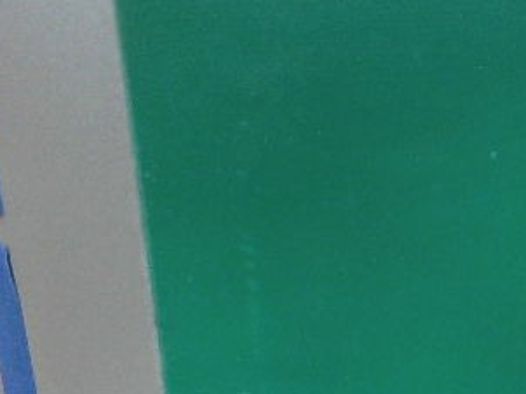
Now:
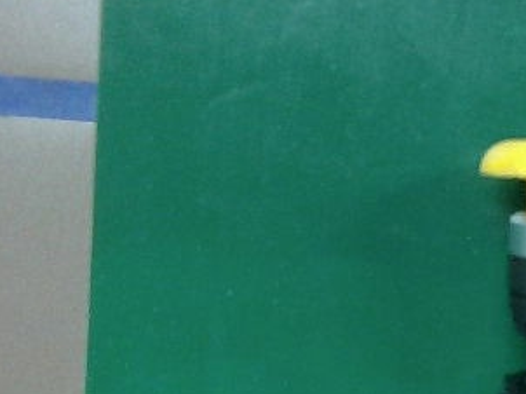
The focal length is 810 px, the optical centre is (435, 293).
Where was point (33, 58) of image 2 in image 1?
out of view
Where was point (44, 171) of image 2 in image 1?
out of view
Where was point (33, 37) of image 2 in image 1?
out of view
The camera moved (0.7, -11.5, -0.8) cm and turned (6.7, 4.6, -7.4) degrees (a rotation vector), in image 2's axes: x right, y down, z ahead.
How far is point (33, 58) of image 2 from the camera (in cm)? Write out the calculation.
Match in image 1: out of view, so can't triangulate
Estimated depth: about 20.5 cm
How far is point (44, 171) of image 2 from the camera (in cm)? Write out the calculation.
Match in image 1: out of view, so can't triangulate
Estimated depth: about 20.9 cm
